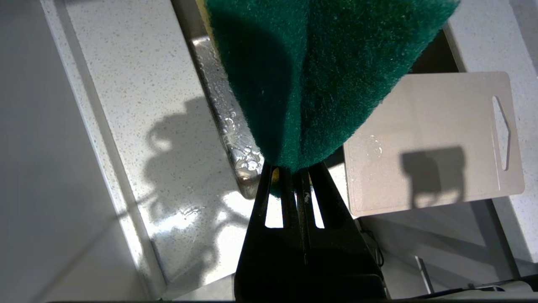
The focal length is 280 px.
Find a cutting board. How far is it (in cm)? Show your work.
Location: (433, 139)
Opposite edges: (420, 74), (438, 205)
Span in the image = √((438 − 420)² + (205 − 74)²) = 132 px
Real span ≈ 21.8 cm
Depth = focal length × real span / span in the image = 280 × 21.8 / 132 = 46.2 cm
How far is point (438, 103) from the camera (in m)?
0.45
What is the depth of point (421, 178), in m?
0.44
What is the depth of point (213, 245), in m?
0.43
